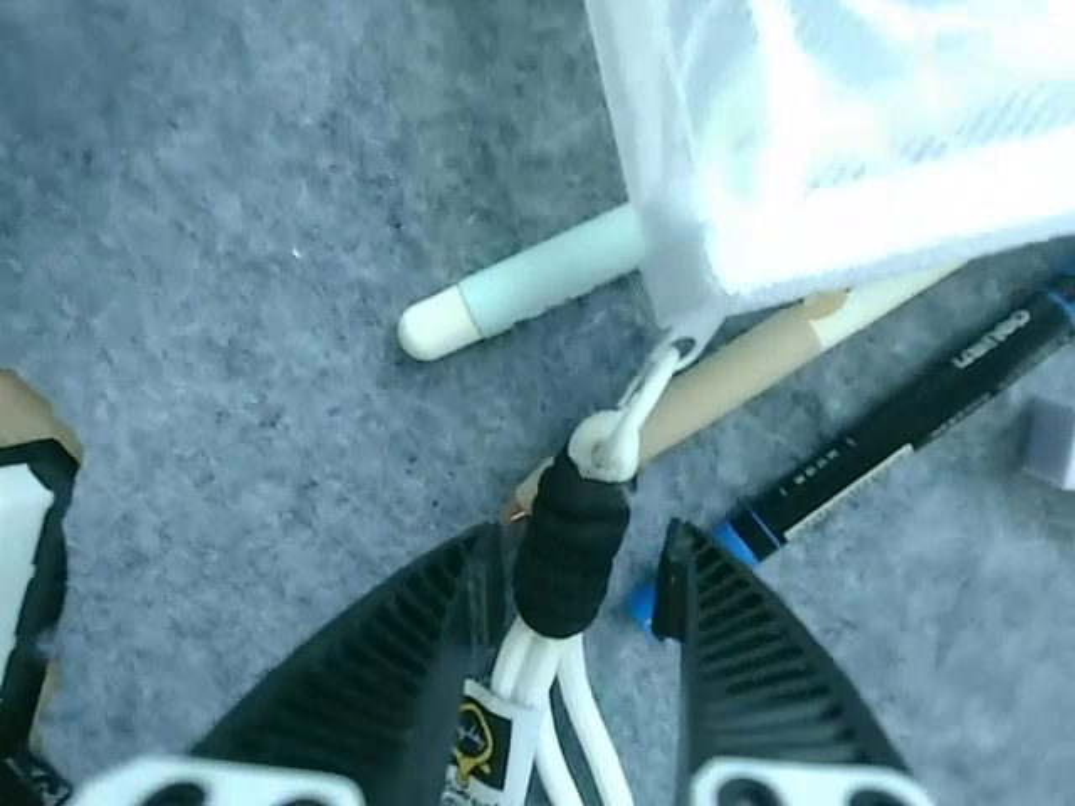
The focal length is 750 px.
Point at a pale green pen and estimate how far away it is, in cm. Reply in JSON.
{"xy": [529, 294], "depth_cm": 13.8}
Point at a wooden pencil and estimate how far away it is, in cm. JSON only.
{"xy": [773, 360], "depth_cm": 13.8}
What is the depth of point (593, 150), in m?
0.145
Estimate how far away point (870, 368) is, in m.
0.144
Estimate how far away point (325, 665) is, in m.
0.092
